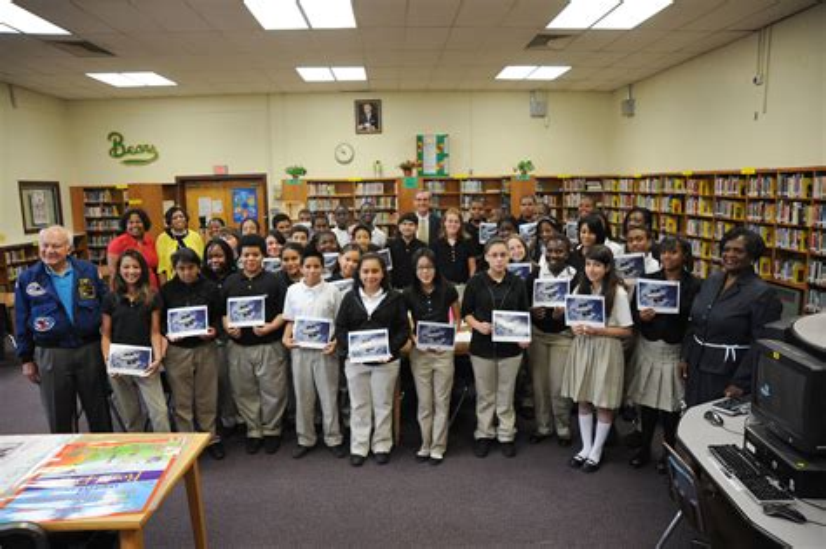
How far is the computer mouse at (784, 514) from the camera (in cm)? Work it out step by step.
Endpoints: (762, 506), (806, 517)
True span ≈ 16.5 cm
Span in pixels = sqrt((806 - 762)^2 + (517 - 506)^2) = 45 px
Focal length ≈ 520 px
Depth = focal length * true span / span in pixels = 520 * 16.5 / 45 = 190.7 cm
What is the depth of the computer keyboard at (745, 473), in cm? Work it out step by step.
Endpoints: (716, 444), (778, 501)
True span ≈ 34.8 cm
Span in pixels = sqrt((778 - 716)^2 + (501 - 444)^2) = 84 px
Depth = focal length * true span / span in pixels = 520 * 34.8 / 84 = 215.4 cm
